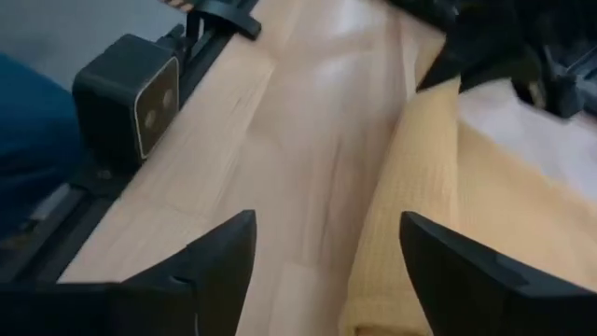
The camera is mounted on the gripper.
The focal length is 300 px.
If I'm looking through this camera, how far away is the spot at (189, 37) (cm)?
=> The camera sees the spot at (189, 37) at a depth of 24 centimeters.
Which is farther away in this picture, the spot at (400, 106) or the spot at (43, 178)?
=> Between the spot at (400, 106) and the spot at (43, 178), the object deeper in the scene is the spot at (400, 106).
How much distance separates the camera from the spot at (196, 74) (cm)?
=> The camera is separated from the spot at (196, 74) by 22 centimeters.
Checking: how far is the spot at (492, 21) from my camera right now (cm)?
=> The distance from the camera to the spot at (492, 21) is 22 centimeters.
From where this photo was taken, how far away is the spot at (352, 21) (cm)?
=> Looking through the camera, the spot at (352, 21) is about 37 centimeters away.
